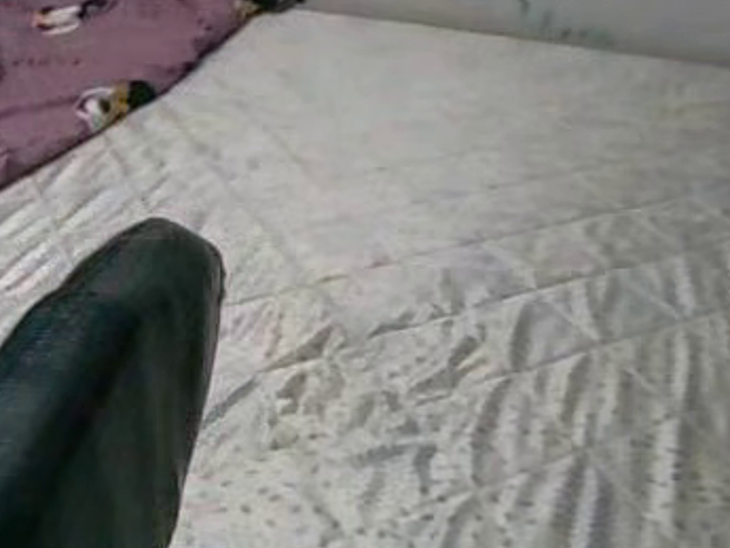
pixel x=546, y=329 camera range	0.774 m.
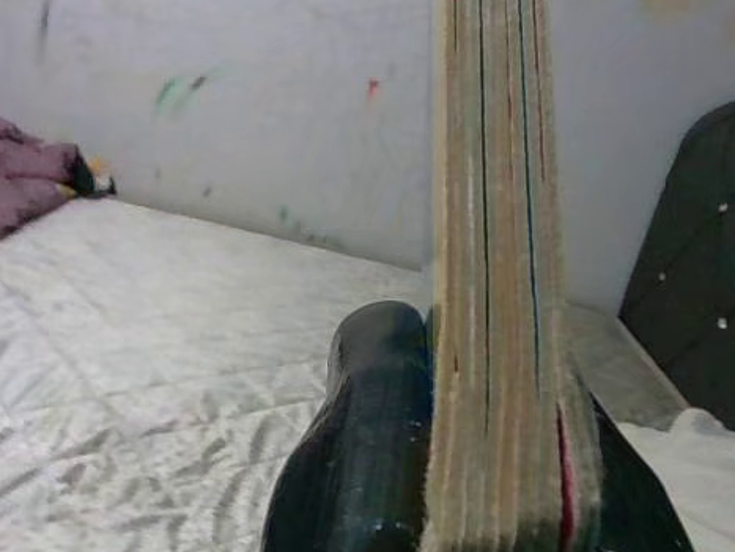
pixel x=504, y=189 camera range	0.070 m.
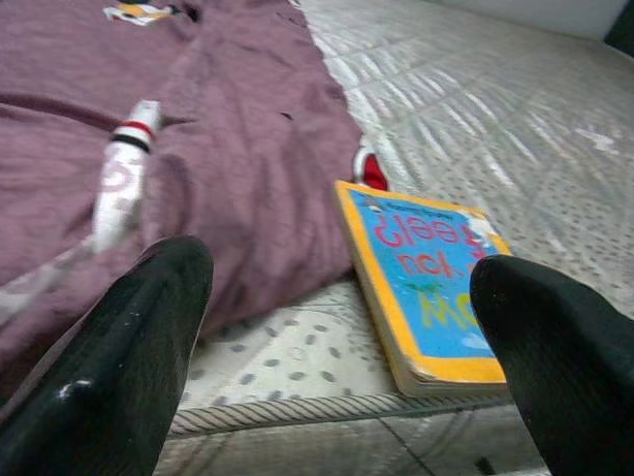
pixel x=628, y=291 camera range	0.380 m.
